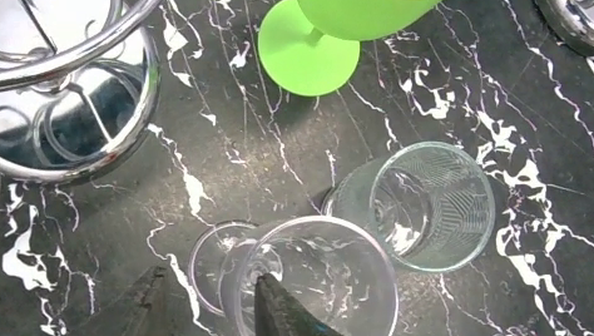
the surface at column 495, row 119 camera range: 43 cm
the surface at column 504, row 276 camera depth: 42 cm
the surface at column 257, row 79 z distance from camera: 39 cm
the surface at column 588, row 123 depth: 45 cm
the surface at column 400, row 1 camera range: 24 cm
